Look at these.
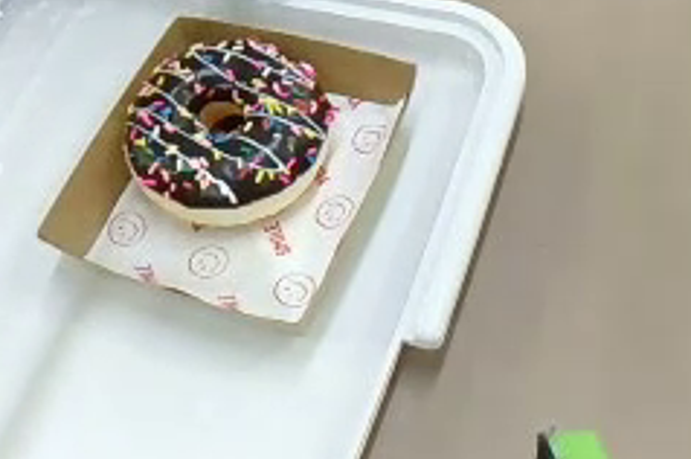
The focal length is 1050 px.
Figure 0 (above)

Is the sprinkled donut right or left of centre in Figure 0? Left.
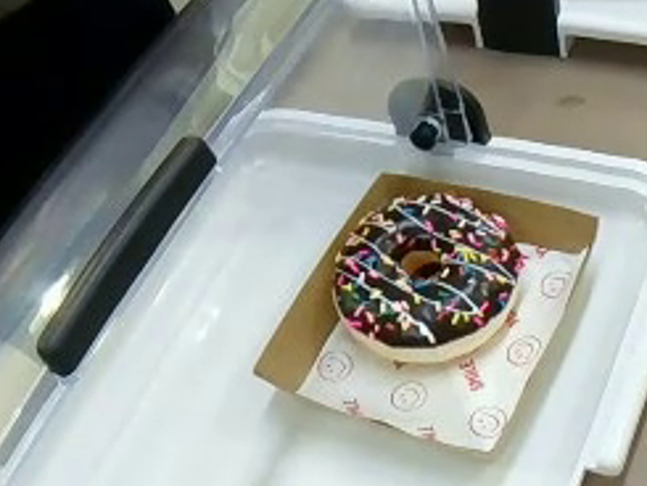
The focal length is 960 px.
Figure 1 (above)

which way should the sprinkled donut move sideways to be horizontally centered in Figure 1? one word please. Left.
